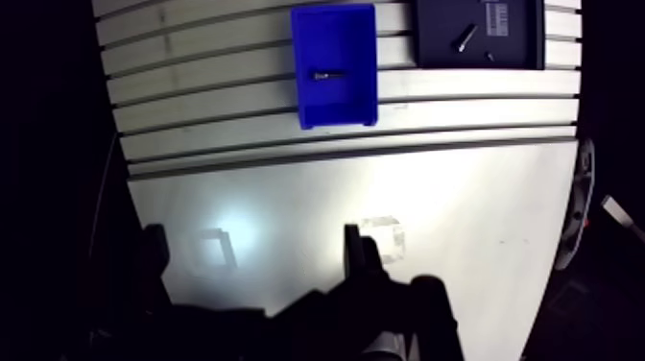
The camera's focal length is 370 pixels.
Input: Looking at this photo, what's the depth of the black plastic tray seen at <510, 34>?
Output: 46.7 cm.
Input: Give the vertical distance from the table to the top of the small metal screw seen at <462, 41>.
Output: 1.8 cm.
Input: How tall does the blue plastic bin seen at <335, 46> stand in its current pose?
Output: 6.5 cm.
